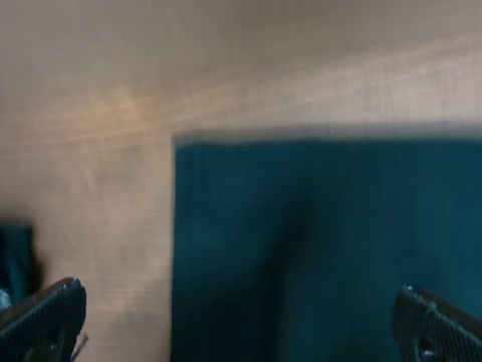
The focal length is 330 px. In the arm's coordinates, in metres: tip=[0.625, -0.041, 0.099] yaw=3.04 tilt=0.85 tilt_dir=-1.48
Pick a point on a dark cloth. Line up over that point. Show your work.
Dark cloth: at (319, 222)
Spot straight below the gripper: (276, 304)
Offset right in the picture ≈ 0.027 m
Offset up in the picture ≈ 0.046 m
Picture right, in the arm's axes = (cos(yaw), sin(yaw)) = (cos(3.04), sin(3.04)) = (-0.995, 0.101)
Picture up, in the arm's axes = (-sin(yaw), cos(yaw)) = (-0.101, -0.995)
Move = offset right * picture right + offset up * picture up = 0.027 * (-0.995, 0.101) + 0.046 * (-0.101, -0.995) = (-0.032, -0.043) m
Target = tip + move = (0.625, -0.041) + (-0.032, -0.043) = (0.593, -0.084) m
Distance to move = sqrt((-0.032)^2 + (-0.043)^2) = 0.054 m
Lined up before the move (within 0.02 m)? 0.054 >= 0.02, so no
